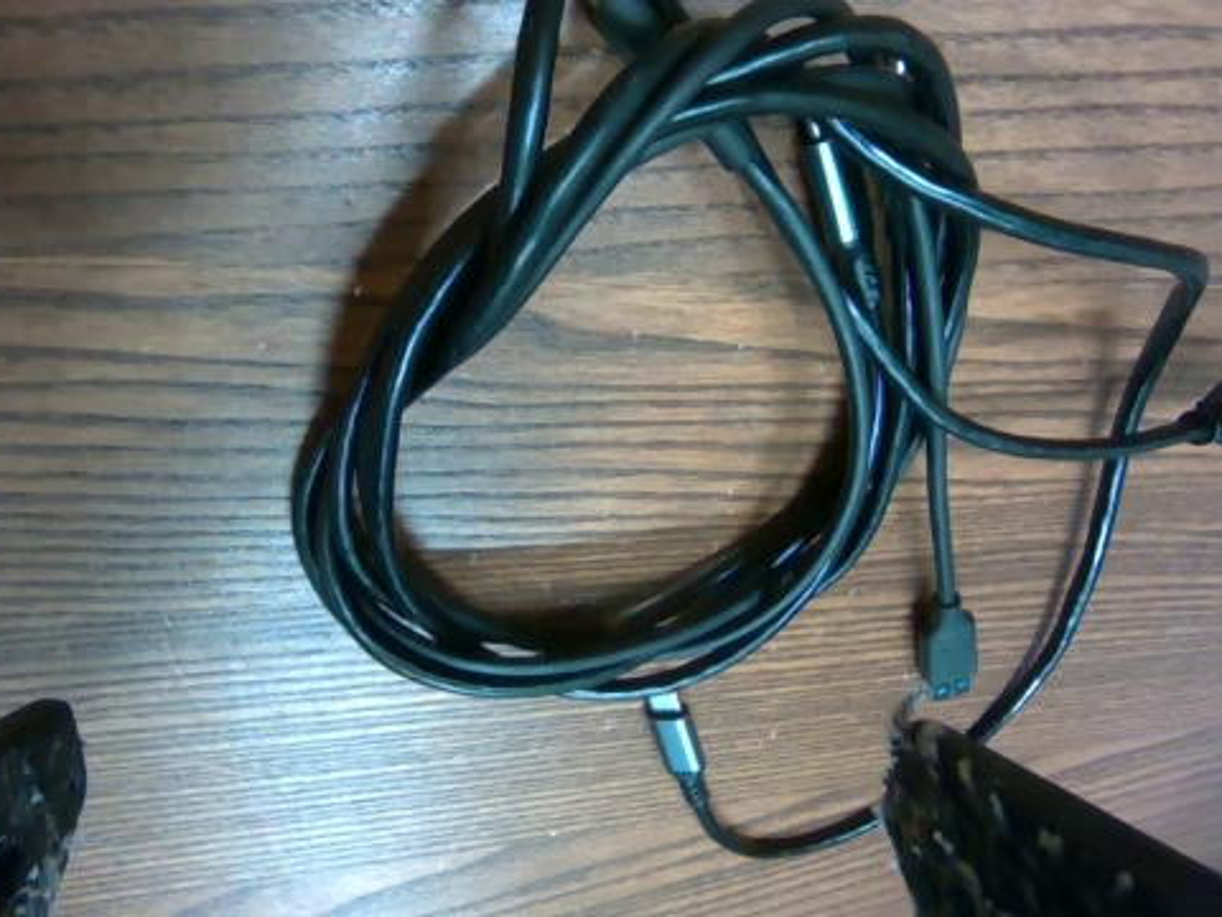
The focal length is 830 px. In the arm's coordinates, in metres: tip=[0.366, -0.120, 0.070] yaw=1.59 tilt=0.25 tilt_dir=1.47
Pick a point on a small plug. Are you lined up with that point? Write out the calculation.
Small plug: pixel (948, 658)
Spot straight below the gripper: (406, 492)
Offset right in the picture ≈ 0.148 m
Offset up in the picture ≈ -0.078 m
Picture right, in the arm's axes = (cos(yaw), sin(yaw)) = (cos(1.59), sin(1.59)) = (-0.019, 1.000)
Picture up, in the arm's axes = (-sin(yaw), cos(yaw)) = (-1.000, -0.019)
Move = offset right * picture right + offset up * picture up = 0.148 * (-0.019, 1.000) + (-0.078) * (-1.000, -0.019) = (0.075, 0.149) m
Goal = tip + move = (0.366, -0.120) + (0.075, 0.149) = (0.441, 0.029) m
Length of the move = sqrt(0.075^2 + 0.149^2) = 0.167 m
Lined up (within 0.02 m)? 0.167 >= 0.02, so no
